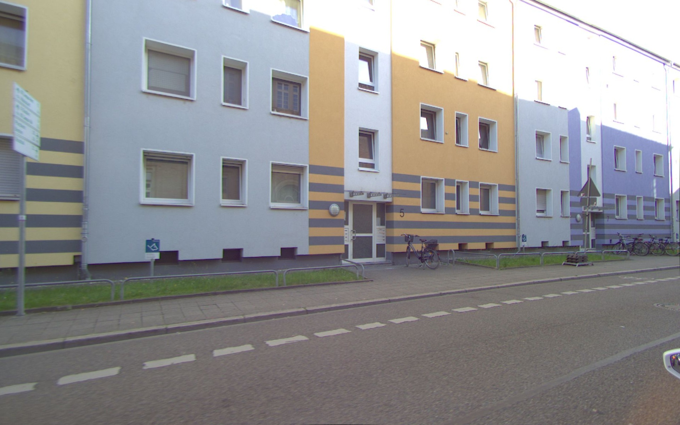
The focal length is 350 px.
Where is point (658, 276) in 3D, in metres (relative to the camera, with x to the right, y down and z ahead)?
(9.39, 1.76, 10.37)

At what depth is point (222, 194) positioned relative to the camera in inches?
402

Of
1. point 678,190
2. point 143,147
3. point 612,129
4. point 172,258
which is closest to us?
point 143,147

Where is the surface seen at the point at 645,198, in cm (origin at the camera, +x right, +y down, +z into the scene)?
(1929, -101, 2218)

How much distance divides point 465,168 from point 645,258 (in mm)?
9103

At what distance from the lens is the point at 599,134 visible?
19955 millimetres

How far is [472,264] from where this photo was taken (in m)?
12.2

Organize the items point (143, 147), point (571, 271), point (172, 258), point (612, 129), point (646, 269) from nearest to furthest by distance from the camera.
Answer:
point (143, 147) < point (172, 258) < point (571, 271) < point (646, 269) < point (612, 129)

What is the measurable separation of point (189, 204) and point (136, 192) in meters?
1.24

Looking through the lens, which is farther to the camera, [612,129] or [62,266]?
[612,129]

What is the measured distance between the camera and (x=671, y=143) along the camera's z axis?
24.0m

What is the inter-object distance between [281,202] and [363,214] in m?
3.20

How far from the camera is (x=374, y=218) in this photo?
13.0 meters

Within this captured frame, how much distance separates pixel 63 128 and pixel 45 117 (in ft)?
1.22

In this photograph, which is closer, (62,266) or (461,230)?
(62,266)

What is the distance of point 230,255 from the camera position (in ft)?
33.5

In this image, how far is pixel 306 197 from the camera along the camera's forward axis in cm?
1113

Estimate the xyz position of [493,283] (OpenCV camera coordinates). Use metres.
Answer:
(3.92, 1.71, 9.04)

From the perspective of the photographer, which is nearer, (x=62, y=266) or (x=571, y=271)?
(x=62, y=266)

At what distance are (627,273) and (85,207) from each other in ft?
50.7

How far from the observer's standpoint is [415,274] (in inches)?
397

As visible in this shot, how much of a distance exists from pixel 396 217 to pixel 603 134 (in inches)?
614

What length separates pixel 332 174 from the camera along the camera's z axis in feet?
38.0
